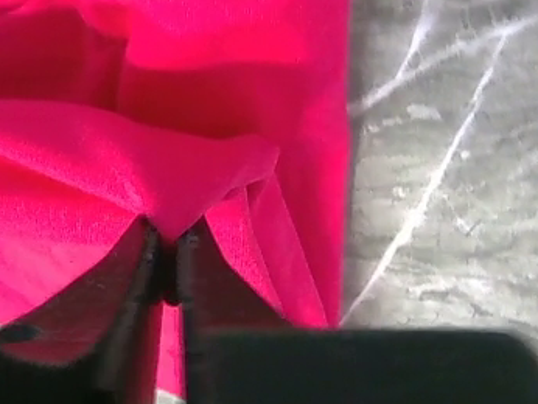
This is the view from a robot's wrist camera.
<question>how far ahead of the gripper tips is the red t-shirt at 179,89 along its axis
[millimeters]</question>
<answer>42 millimeters in the pointing direction.</answer>
